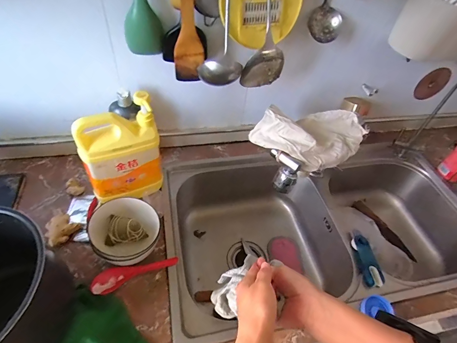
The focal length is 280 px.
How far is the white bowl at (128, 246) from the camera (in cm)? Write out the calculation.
Edges: (86, 229), (160, 229)
Physical span parallel to the image plane ≈ 14.6 cm
Span in pixels = 160 − 86 = 74 px
Depth = focal length × physical span ÷ span in pixels = 280 × 14.6 ÷ 74 = 55.2 cm
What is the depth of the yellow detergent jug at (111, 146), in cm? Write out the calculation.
Edges: (109, 112), (135, 197)
Physical span parallel to the image plane ≈ 18.2 cm
Span in pixels = √((135 − 109)² + (197 − 112)²) = 89 px
Depth = focal length × physical span ÷ span in pixels = 280 × 18.2 ÷ 89 = 57.3 cm
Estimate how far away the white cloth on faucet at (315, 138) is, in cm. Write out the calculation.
Edges: (248, 134), (361, 142)
Physical span parallel to the image plane ≈ 25.3 cm
Span in pixels = √((361 − 248)² + (142 − 134)²) = 113 px
Depth = focal length × physical span ÷ span in pixels = 280 × 25.3 ÷ 113 = 62.7 cm
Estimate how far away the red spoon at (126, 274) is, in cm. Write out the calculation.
Edges: (92, 293), (176, 256)
Physical span parallel to the image plane ≈ 17.5 cm
Span in pixels = √((176 − 92)² + (293 − 256)²) = 92 px
Depth = focal length × physical span ÷ span in pixels = 280 × 17.5 ÷ 92 = 53.3 cm
